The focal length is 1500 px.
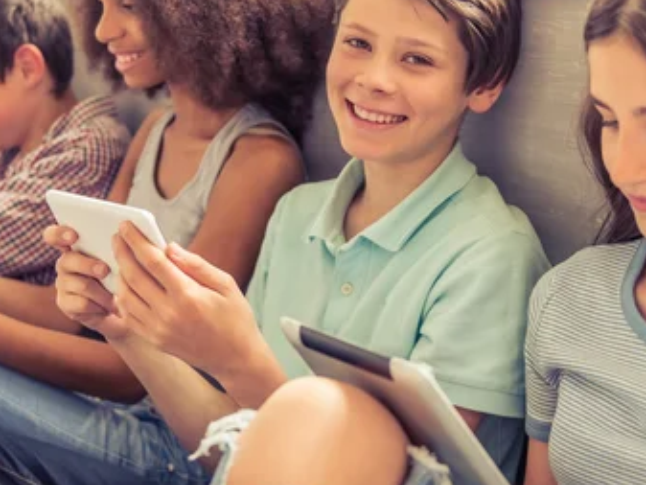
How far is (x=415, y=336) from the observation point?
1.45 meters

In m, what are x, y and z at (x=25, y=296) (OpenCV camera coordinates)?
(-0.39, 0.07, 1.98)

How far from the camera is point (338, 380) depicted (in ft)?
3.81

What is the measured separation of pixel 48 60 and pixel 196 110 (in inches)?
19.1

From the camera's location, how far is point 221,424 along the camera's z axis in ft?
3.84

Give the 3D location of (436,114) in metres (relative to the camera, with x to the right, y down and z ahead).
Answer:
(0.12, -0.13, 1.53)

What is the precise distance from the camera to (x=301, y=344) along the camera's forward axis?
1.17m

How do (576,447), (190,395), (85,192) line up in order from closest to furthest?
(576,447) → (190,395) → (85,192)

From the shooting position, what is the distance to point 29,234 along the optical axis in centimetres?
203

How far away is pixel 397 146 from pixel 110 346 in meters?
0.46

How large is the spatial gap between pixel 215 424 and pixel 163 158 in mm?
841

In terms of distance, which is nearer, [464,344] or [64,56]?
[464,344]

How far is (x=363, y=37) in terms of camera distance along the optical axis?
61.1 inches

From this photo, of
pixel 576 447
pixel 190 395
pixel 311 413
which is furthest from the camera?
pixel 190 395

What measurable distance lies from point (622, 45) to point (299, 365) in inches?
22.1

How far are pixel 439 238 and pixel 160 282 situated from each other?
0.28m

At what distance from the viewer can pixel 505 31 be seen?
1543 millimetres

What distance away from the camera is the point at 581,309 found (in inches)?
52.2

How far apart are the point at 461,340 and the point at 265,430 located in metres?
0.37

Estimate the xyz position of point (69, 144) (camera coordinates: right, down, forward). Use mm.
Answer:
(-358, -138, 2123)

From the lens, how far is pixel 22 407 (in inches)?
64.9

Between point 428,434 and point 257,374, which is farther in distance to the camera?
point 257,374

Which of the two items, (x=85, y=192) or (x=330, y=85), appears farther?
(x=85, y=192)
